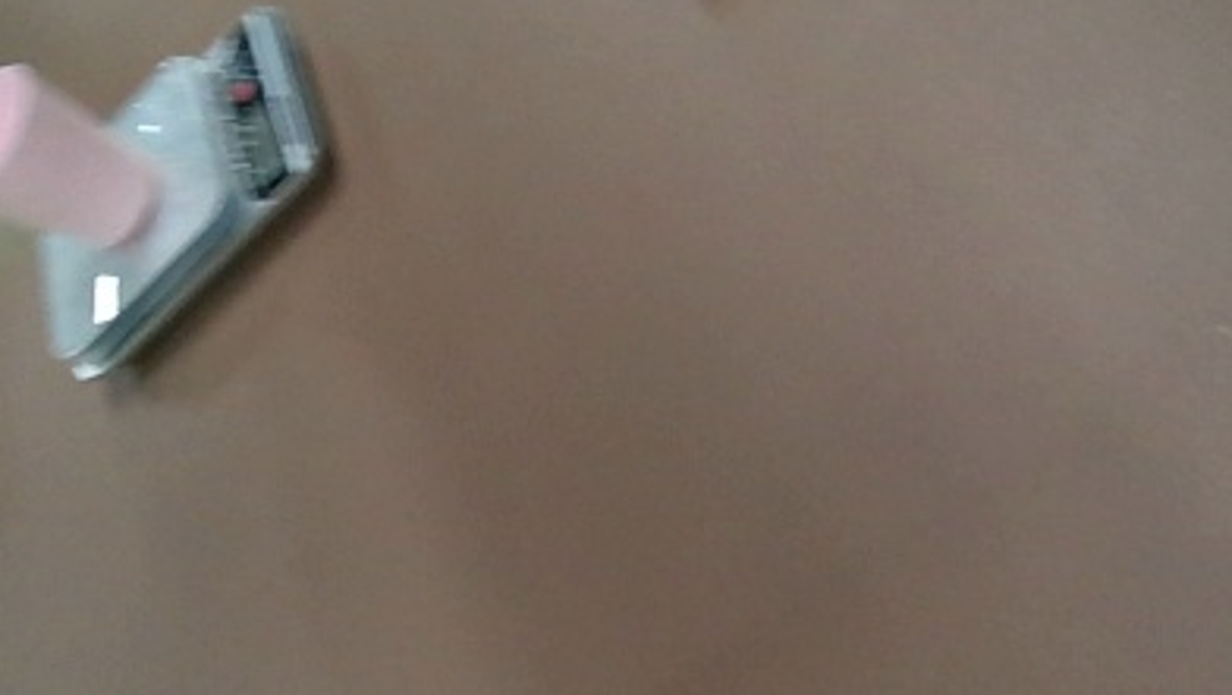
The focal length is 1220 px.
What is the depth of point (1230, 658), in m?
0.331
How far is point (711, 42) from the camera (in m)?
0.514
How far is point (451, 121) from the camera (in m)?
0.597
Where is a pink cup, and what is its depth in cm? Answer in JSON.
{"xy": [26, 155], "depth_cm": 59.7}
